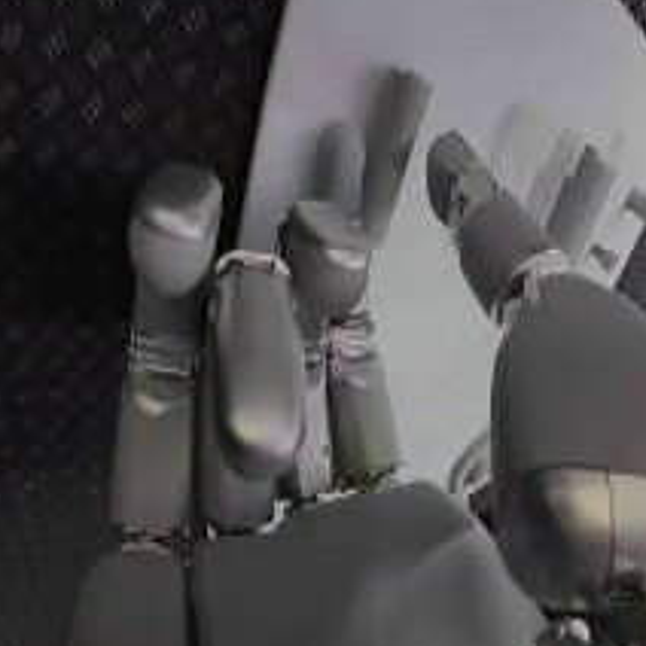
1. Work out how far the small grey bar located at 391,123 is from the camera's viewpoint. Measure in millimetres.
117 millimetres
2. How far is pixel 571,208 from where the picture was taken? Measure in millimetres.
174 millimetres
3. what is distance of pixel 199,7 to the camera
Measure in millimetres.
96 millimetres
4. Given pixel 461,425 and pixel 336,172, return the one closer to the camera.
pixel 336,172
